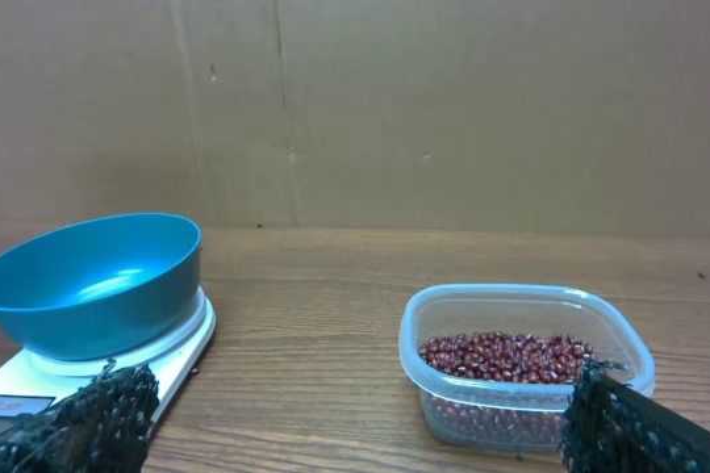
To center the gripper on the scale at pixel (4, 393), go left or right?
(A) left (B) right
A
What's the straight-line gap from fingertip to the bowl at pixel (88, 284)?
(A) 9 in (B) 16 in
B
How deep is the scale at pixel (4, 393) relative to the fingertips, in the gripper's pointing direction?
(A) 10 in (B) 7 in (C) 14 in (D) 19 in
B
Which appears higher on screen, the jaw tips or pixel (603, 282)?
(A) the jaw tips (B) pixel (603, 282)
B
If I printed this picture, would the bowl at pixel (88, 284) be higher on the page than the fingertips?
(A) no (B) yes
B
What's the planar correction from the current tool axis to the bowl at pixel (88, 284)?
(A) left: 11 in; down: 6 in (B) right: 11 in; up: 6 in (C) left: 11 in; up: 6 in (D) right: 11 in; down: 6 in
A
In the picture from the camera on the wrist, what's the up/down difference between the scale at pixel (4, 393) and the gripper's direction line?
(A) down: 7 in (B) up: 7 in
A
